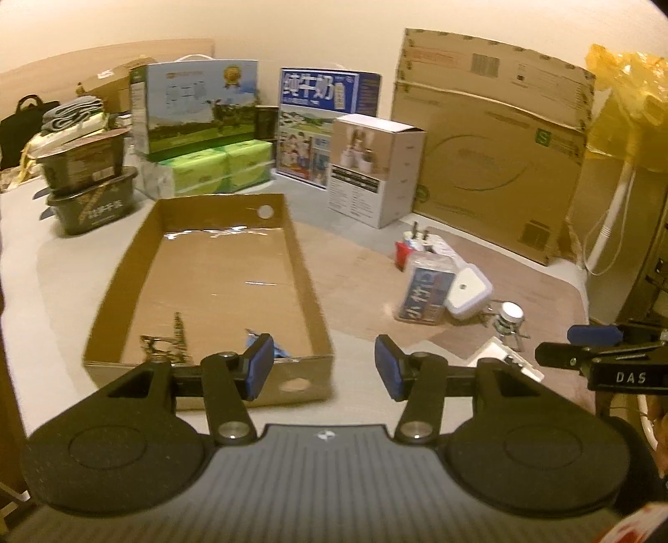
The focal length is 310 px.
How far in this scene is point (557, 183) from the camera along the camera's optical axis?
43.4cm

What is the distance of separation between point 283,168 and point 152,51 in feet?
4.404

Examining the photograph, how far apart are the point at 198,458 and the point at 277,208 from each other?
1.576 ft

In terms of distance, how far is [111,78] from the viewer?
97.6 centimetres

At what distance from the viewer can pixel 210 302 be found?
35.6 cm

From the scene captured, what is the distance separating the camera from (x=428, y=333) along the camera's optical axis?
35.0 cm

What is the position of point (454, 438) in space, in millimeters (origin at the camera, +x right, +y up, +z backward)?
(27, -36, -54)

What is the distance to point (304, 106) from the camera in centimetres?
63.9

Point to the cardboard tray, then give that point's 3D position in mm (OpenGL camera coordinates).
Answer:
(311, 292), at (-15, -28, -310)

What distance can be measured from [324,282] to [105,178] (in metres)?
0.462

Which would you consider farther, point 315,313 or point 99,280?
point 99,280

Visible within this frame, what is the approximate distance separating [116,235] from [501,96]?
739 mm

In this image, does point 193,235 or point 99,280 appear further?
point 193,235

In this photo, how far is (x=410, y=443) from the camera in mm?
56

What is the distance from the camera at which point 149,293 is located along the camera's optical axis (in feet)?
1.156

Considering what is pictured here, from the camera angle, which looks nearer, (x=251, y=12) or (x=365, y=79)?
(x=365, y=79)

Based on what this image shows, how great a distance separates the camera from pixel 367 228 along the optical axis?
56.2 cm

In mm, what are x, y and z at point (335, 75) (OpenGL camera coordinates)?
(20, 389, -560)
